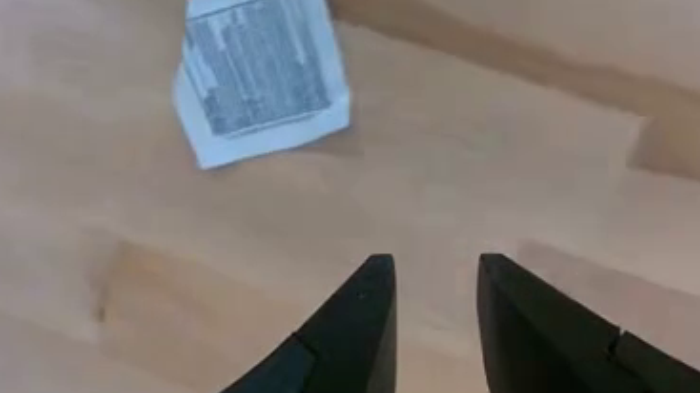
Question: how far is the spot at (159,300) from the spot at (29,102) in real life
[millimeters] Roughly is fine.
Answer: 77 millimeters

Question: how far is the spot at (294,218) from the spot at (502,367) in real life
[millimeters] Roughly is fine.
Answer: 109 millimeters

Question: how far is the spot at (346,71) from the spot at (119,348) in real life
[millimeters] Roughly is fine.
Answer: 128 millimeters

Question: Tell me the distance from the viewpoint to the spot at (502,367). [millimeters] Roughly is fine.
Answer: 98 millimeters

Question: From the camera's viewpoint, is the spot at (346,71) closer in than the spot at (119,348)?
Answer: yes

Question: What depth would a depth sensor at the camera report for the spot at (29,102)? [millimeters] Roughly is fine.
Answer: 206 millimeters

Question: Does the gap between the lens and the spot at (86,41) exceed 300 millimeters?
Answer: no

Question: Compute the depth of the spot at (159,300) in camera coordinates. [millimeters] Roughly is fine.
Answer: 216 millimeters

